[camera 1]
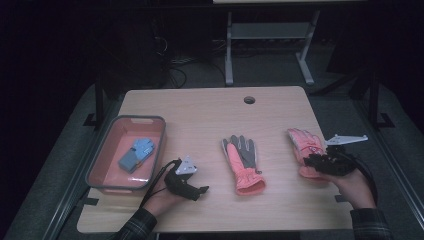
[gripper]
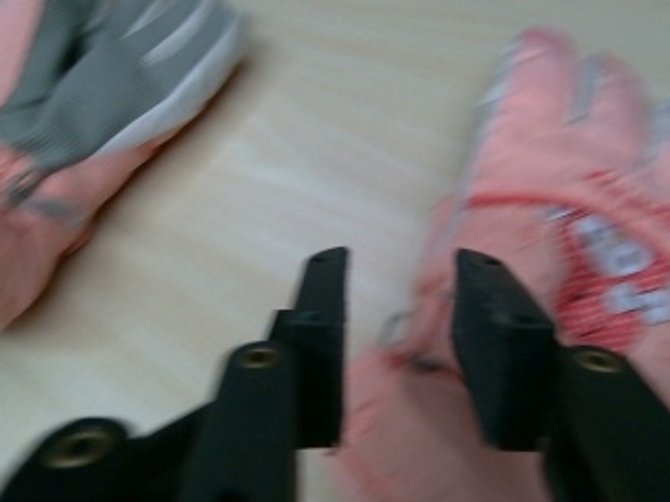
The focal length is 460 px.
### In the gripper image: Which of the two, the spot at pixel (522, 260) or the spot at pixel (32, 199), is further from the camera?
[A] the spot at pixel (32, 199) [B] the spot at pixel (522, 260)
[A]

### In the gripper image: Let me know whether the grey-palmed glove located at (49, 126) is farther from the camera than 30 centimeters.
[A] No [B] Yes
[A]

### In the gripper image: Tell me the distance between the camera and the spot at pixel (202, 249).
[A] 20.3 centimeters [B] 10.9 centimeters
[A]

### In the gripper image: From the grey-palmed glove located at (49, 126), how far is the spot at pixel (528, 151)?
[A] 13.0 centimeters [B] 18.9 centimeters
[B]

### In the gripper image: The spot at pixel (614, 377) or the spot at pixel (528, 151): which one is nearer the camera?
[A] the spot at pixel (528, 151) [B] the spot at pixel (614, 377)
[B]

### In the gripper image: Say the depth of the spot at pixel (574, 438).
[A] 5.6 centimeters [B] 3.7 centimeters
[A]

